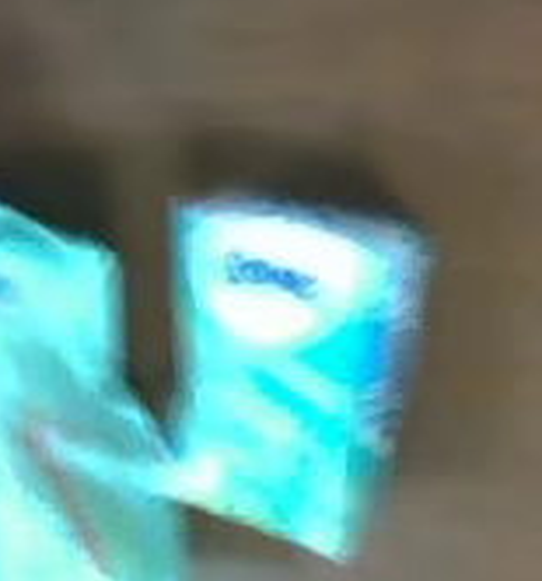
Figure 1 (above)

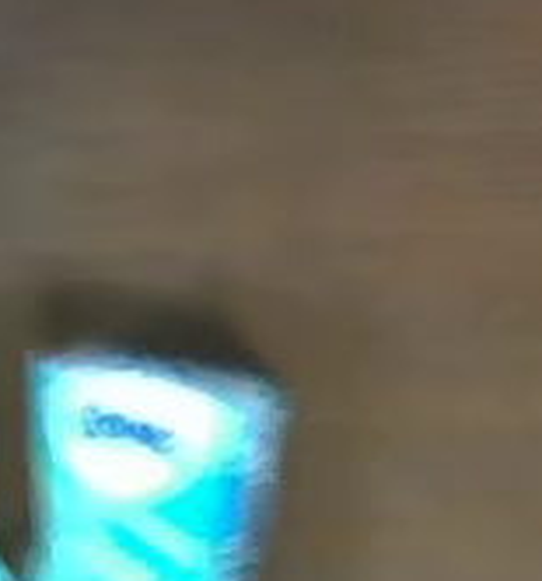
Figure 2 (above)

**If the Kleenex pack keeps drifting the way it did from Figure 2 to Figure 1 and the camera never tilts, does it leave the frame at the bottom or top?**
top

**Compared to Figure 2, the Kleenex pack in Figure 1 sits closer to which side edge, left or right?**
right

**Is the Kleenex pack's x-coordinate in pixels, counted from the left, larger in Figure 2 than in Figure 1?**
no

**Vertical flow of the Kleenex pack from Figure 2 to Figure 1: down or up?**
up

